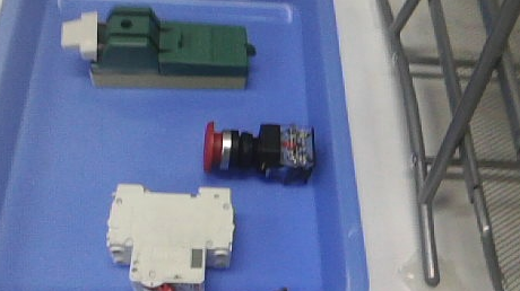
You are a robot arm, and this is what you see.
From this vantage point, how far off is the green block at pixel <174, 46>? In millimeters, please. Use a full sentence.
From where the picture was taken, the green block at pixel <174, 46> is about 411 mm away.
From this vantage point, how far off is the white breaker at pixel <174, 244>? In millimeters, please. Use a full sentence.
From where the picture was taken, the white breaker at pixel <174, 244> is about 334 mm away.
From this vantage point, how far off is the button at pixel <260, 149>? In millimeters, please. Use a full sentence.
From where the picture was taken, the button at pixel <260, 149> is about 380 mm away.
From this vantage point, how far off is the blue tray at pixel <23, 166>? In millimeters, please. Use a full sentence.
From where the picture was taken, the blue tray at pixel <23, 166> is about 380 mm away.
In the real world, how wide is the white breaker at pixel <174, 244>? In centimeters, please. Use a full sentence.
Width-wise, the white breaker at pixel <174, 244> comes in at 7.5 cm.
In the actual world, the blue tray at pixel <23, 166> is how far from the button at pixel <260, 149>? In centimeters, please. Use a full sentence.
Between the blue tray at pixel <23, 166> and the button at pixel <260, 149>, the distance is 16.2 cm.
